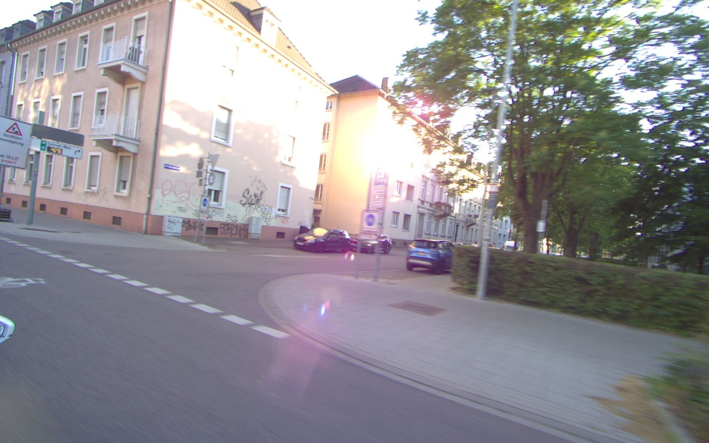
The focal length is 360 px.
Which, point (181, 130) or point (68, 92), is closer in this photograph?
point (181, 130)

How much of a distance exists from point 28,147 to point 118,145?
3.28m

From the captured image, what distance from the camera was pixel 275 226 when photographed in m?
24.2

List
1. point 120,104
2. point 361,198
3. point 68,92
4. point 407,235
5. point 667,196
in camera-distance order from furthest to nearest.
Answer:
point 407,235 → point 361,198 → point 68,92 → point 120,104 → point 667,196

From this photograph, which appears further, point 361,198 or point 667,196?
point 361,198

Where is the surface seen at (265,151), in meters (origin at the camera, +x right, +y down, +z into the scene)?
(-5.64, -4.80, 22.78)

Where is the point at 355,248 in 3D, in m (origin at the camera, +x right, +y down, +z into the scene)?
(-0.04, 1.14, 25.45)

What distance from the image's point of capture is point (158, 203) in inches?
677

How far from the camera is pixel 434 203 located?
1711 inches

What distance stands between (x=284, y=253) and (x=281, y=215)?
6.73 metres

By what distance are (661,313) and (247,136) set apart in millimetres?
20019

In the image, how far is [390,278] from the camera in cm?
1353

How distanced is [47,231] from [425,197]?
111 feet

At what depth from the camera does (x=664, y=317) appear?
25.8 ft

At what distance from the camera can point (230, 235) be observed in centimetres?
2098

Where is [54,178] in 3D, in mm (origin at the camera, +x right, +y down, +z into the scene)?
(-18485, -3102, 22318)

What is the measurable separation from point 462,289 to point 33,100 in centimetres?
2998

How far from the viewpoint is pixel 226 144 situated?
20139 mm

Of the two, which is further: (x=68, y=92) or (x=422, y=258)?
(x=68, y=92)

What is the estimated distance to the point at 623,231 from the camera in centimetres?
1709

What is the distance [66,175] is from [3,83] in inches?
505

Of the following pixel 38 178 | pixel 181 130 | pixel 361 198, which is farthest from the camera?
pixel 361 198

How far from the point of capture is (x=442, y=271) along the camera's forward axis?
54.7 feet
